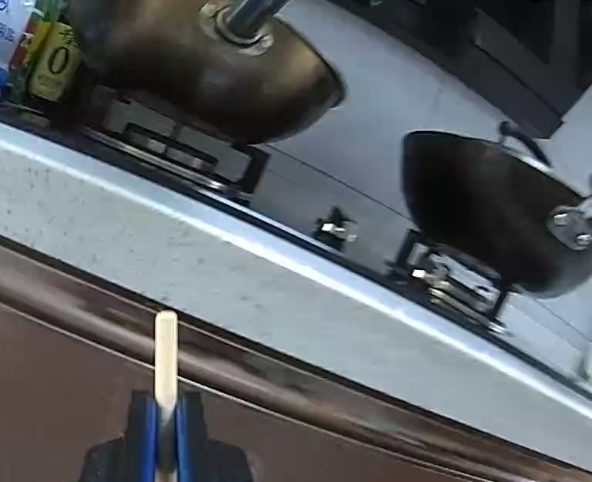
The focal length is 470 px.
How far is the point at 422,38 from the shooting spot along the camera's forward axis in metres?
0.79

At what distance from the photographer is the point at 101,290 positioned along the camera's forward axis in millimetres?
221

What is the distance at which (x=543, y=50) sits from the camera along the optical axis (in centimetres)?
74.7

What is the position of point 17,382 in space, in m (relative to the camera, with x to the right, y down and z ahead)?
(-0.153, 0.079, 0.222)

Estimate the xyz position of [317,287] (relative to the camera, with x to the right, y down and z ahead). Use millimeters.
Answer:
(11, 23, 241)

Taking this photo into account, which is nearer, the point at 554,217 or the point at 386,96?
the point at 554,217

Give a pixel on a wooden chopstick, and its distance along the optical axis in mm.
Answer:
(164, 370), 112 mm

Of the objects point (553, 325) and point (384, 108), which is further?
point (553, 325)

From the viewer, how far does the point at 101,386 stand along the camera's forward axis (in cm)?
23.3

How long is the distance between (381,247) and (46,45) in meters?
0.67

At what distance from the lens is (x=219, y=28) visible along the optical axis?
1.152ft

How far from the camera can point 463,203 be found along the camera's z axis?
1.699 ft

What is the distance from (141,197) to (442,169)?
40.0 cm

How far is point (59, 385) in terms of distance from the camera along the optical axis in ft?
0.75

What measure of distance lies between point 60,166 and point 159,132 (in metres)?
0.34

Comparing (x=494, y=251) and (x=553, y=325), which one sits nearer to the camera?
(x=494, y=251)

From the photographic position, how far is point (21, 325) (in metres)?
0.22

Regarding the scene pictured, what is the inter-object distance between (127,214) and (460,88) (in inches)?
32.49
